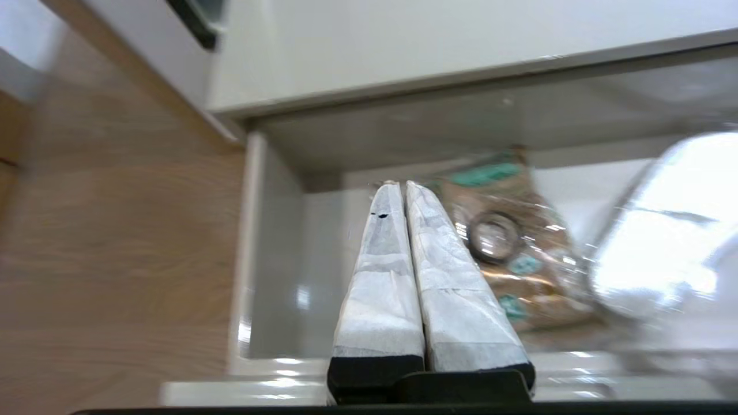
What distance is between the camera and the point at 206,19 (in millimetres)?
718

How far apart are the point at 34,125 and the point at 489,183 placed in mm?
1750

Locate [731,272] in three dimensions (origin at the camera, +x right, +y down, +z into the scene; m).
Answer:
(0.430, 0.071, 0.440)

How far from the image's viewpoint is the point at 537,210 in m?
0.461

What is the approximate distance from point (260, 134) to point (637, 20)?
1.325ft

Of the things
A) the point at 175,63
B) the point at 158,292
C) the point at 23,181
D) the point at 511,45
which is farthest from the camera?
the point at 23,181

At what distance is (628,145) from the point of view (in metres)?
0.512

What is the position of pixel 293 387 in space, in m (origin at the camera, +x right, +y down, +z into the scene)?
(-0.057, 0.135, 0.291)

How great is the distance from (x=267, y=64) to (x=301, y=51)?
0.135ft

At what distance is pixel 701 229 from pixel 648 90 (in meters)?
0.167

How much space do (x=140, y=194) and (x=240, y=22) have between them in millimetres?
949

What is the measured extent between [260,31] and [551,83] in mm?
326

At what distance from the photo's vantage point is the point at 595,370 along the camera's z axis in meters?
0.293

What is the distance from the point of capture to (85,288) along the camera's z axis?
1.131 meters

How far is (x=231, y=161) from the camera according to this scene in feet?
3.769

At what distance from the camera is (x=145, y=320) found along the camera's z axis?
3.406 feet

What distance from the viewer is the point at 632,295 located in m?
0.411

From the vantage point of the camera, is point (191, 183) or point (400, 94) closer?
point (400, 94)

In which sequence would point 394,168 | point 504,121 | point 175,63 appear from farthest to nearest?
point 175,63, point 394,168, point 504,121

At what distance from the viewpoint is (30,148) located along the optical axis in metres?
1.404

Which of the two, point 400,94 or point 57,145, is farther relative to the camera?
point 57,145

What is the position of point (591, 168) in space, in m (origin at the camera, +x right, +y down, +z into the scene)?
(0.309, -0.061, 0.514)
